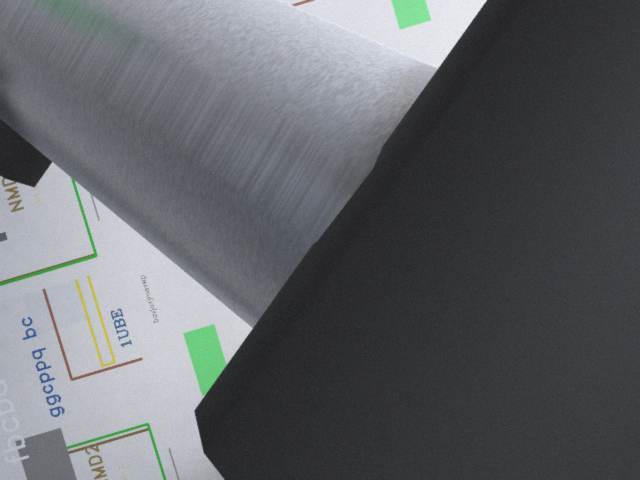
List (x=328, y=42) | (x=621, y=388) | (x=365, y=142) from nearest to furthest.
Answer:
(x=621, y=388) → (x=365, y=142) → (x=328, y=42)

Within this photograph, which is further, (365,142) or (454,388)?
(365,142)

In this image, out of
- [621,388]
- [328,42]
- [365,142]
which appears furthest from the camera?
[328,42]

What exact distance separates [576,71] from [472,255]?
0.034m

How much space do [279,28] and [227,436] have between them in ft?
0.354

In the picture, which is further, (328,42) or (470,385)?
(328,42)

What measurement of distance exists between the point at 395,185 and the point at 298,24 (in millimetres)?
84

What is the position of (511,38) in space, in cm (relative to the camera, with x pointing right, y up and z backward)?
(3.3, 3.4, -18.0)

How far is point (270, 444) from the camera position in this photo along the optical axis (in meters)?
0.175

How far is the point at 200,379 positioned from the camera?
61.1cm

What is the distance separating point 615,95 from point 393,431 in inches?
2.45

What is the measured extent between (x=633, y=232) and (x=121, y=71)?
0.151 metres

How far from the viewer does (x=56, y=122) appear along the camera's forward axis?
0.290 metres

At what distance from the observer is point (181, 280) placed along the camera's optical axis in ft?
1.997

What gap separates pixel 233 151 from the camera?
0.228 metres

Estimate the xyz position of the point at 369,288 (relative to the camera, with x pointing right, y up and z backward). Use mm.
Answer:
(8, -8, -176)

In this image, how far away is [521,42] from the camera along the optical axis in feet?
0.584

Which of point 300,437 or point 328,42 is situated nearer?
point 300,437

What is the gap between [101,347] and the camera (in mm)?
610

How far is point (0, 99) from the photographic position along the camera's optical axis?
32.6 centimetres

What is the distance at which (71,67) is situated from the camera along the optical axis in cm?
28.1

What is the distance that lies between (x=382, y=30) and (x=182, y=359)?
8.70 inches

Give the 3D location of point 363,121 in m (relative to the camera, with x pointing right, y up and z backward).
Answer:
(0.009, 0.024, -0.211)
